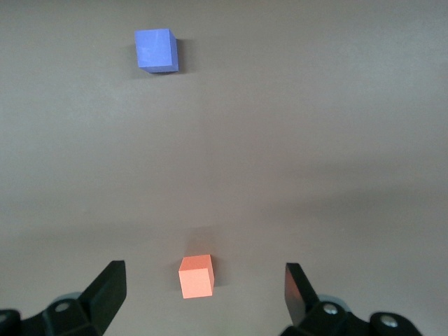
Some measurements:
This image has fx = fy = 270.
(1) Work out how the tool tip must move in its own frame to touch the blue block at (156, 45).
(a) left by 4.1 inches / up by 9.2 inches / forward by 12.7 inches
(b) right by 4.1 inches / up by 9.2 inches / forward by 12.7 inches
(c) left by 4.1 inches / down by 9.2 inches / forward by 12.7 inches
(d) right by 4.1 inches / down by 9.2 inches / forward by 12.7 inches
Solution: a
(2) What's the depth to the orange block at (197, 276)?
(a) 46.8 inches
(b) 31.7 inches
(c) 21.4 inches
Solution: c
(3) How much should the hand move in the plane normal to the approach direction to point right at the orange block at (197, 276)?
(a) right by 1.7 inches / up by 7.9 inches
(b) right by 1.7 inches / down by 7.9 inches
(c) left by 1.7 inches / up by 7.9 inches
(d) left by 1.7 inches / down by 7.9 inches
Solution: d
